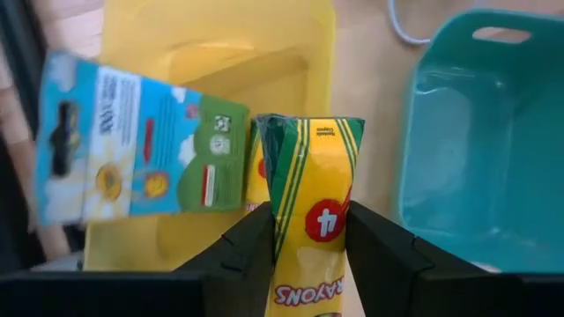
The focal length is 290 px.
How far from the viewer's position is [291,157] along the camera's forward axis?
0.086 m

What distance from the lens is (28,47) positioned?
202 mm

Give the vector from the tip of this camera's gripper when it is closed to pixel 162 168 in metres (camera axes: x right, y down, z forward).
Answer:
(-0.076, -0.015, 0.043)

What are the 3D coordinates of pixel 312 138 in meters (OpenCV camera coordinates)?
(0.008, -0.007, 0.087)

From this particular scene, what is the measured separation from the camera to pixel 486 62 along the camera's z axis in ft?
0.674

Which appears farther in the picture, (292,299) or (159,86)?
(159,86)

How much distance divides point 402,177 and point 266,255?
0.141m

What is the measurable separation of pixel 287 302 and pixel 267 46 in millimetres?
183

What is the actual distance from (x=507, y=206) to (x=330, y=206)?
189 mm

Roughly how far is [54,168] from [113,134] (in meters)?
0.028

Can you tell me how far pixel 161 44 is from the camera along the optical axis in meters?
0.220

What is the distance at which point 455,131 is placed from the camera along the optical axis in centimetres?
21.6

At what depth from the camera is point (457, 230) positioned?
0.215m

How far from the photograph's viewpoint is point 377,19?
0.716ft

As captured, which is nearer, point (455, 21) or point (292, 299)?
point (292, 299)

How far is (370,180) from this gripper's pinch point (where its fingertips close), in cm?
12.1

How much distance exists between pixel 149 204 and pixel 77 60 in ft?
0.242

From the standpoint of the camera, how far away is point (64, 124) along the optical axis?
12.0cm

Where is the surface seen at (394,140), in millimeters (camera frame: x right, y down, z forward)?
(84, -16, 217)

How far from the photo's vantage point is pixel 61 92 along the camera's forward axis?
0.118m

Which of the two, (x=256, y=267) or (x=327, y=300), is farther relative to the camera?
(x=327, y=300)

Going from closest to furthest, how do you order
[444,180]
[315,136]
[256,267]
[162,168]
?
[256,267] < [315,136] < [162,168] < [444,180]

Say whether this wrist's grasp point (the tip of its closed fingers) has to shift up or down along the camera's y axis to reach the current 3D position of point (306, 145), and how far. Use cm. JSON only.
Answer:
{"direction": "up", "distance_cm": 2.4}

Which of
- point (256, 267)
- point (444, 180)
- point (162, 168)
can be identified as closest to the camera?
point (256, 267)

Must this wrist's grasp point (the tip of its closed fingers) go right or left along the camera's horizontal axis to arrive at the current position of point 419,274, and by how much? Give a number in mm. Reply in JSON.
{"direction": "right", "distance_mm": 17}

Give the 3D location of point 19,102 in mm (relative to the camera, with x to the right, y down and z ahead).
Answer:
(-201, -45, 214)

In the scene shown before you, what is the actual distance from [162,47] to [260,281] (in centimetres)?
20.9
